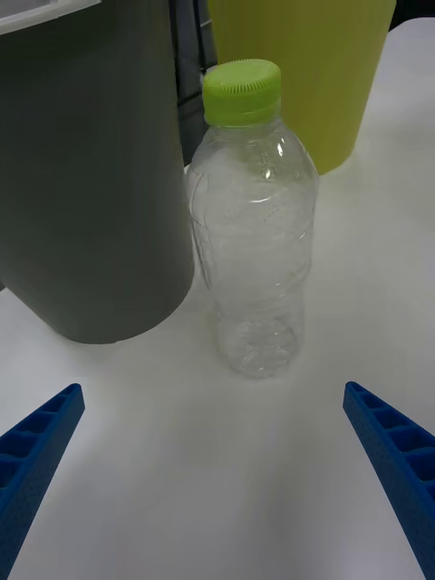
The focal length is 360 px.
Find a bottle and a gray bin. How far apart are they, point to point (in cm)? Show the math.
Bottle: at (254, 227), depth ≈ 15.8 cm
Gray bin: at (91, 173), depth ≈ 18.8 cm
Offset in the image plane ≈ 9.0 cm
Depth offset = 18.8 - 15.8 = 3.0 cm
Distance = sqrt(offset in the image plane^2 + depth offset^2) = sqrt(9.0^2 + 3.0^2) = 9.5 cm
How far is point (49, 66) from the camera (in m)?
0.14
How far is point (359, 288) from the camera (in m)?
0.32
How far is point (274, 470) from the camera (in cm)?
23.3
